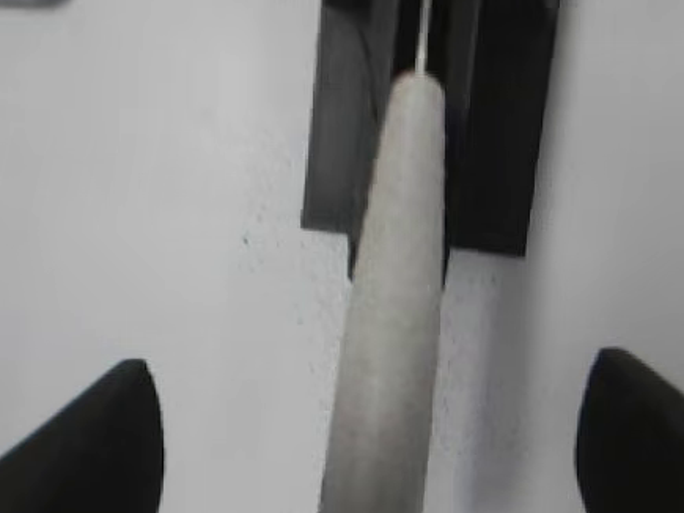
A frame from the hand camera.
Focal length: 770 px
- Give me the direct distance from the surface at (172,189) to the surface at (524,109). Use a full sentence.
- Taking depth into account, the surface at (172,189) and the surface at (524,109) are 13.2 cm apart.
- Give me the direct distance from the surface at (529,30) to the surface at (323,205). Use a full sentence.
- Taking depth into account, the surface at (529,30) and the surface at (323,205) are 9.4 cm apart.
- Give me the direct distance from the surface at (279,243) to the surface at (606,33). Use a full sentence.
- Taking depth into account, the surface at (279,243) and the surface at (606,33) are 13.7 cm apart.
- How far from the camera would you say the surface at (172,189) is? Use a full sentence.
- The surface at (172,189) is at a depth of 29.1 cm.
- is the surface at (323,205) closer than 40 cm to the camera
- yes
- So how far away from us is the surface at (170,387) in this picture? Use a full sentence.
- The distance between the lens and the surface at (170,387) is 29.9 cm.
